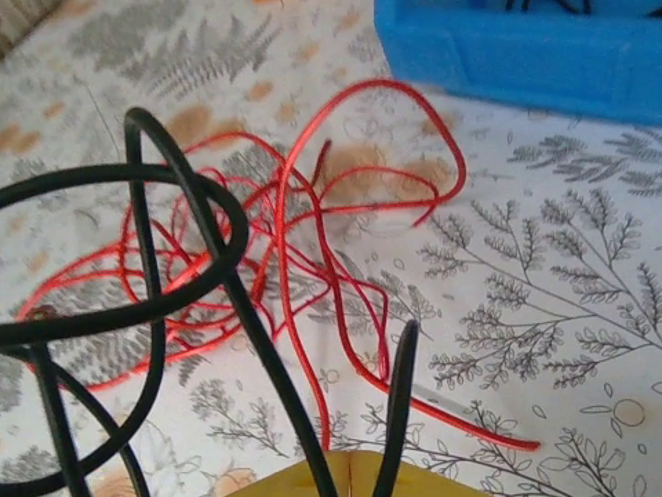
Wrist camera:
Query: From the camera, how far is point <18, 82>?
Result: roughly 54.4 cm
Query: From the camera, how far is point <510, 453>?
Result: roughly 17.6 cm
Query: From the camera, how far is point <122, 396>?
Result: roughly 25.6 cm
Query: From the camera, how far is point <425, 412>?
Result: roughly 18.2 cm
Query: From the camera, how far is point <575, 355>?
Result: roughly 18.7 cm
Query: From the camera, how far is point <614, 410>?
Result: roughly 17.2 cm
